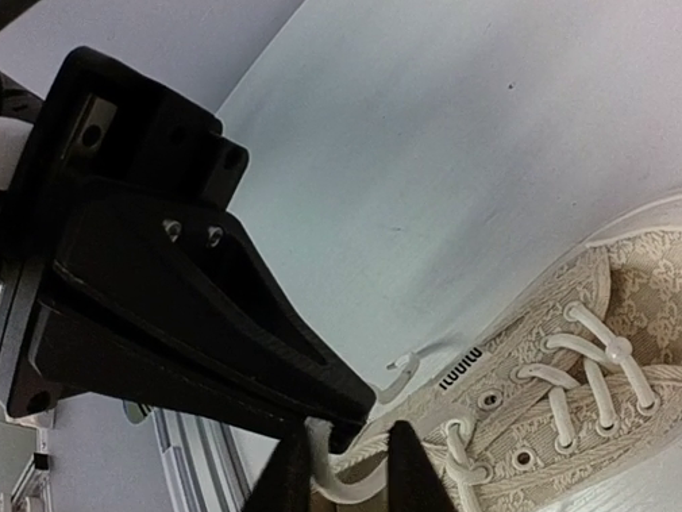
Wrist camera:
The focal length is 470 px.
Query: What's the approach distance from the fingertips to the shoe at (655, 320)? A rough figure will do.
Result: 0.05 metres.
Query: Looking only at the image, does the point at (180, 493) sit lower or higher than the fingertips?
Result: Lower.
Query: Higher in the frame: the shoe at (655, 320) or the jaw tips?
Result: The shoe at (655, 320).
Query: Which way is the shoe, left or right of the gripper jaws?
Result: Right.
